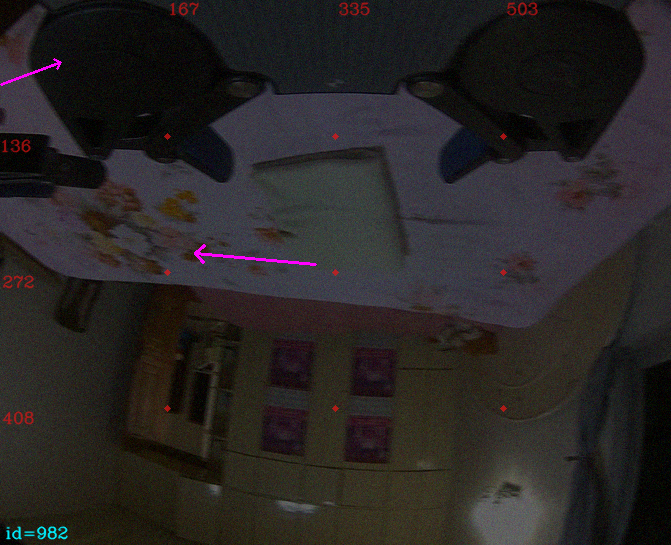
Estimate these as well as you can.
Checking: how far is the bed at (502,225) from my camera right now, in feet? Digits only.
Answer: 1.5
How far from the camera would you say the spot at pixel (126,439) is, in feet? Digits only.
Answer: 7.4
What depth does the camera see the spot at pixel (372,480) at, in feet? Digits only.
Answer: 7.2
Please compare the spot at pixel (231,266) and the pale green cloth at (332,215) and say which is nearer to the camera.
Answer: pale green cloth at (332,215)
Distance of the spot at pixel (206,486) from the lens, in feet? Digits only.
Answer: 7.1
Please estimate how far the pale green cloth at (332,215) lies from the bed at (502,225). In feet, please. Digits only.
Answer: 0.9
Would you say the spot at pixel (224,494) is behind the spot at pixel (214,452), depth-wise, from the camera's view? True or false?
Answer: false
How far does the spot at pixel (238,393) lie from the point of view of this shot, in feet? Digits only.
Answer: 8.9
